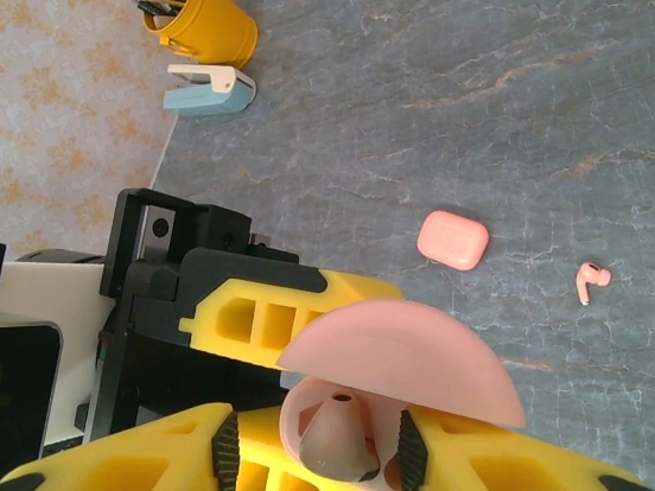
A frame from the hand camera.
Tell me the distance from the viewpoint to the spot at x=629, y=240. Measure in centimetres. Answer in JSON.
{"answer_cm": 35.9}
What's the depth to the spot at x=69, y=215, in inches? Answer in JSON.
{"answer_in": 26.5}
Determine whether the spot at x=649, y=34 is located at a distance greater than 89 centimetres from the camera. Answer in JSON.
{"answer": false}
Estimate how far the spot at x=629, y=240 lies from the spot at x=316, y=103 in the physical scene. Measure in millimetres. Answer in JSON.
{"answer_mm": 351}
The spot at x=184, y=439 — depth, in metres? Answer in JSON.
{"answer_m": 0.073}
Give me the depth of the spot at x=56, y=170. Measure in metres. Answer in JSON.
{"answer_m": 0.642}
